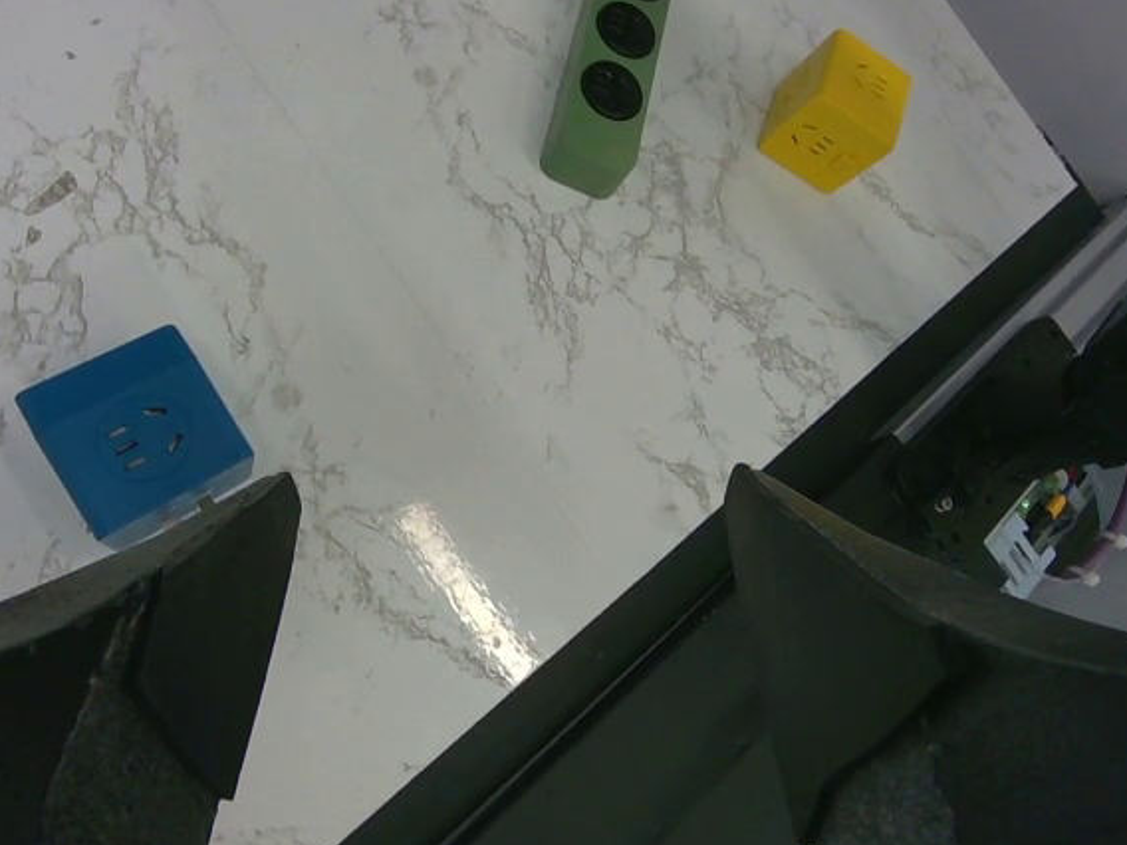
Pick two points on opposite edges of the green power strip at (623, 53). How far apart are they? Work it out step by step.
Physical size ≈ 4.7 cm
Edge pixels: (574, 41), (655, 61)
Apparent size = √((655 − 574)² + (61 − 41)²) = 83 px
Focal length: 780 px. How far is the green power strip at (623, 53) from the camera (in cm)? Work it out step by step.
Distance = focal length × physical size / apparent size = 780 × 4.7 / 83 = 44.2 cm
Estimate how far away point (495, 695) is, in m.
0.349
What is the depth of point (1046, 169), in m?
0.589
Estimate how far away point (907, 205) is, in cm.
52.5
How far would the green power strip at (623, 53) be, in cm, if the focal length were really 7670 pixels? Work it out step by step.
Distance = focal length × physical size / apparent size = 7670 × 4.7 / 83 = 434.3 cm
